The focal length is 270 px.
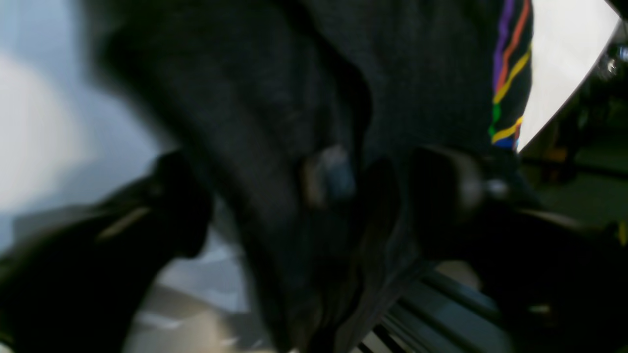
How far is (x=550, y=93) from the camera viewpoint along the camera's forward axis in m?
0.27
